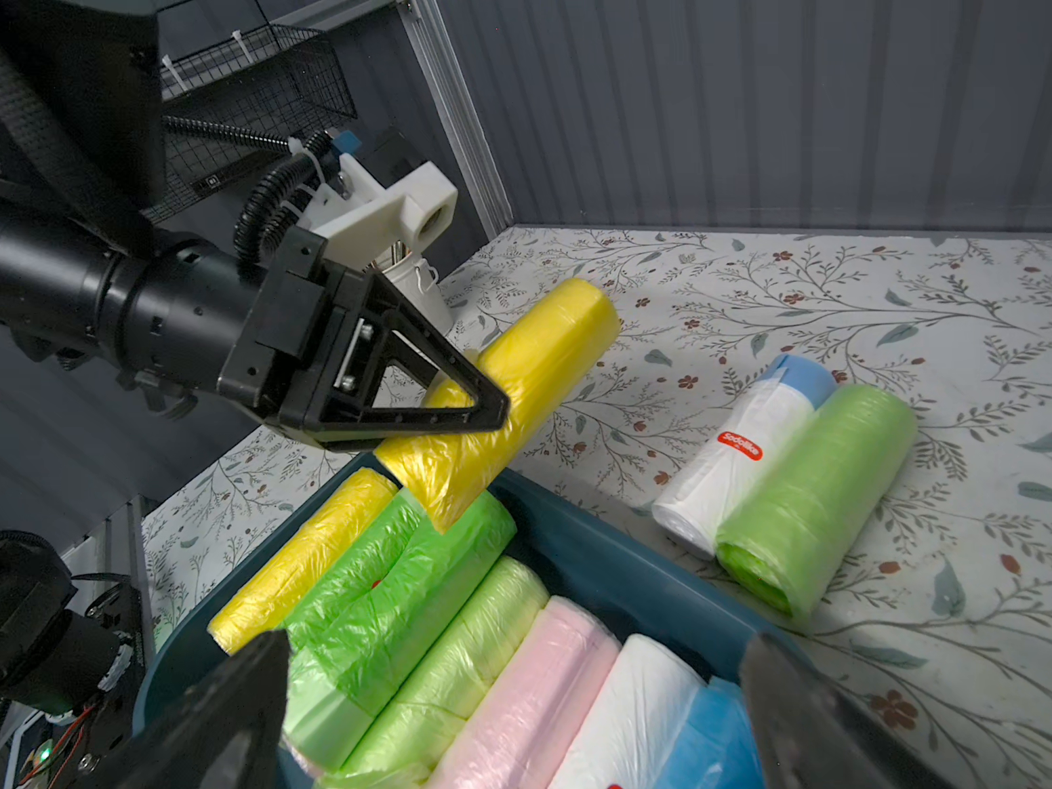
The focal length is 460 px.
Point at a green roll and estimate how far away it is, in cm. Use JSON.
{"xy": [785, 540], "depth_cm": 23.2}
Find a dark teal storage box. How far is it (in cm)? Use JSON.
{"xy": [591, 566], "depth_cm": 27.6}
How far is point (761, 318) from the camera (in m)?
0.422
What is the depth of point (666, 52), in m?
0.518
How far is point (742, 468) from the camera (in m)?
0.279
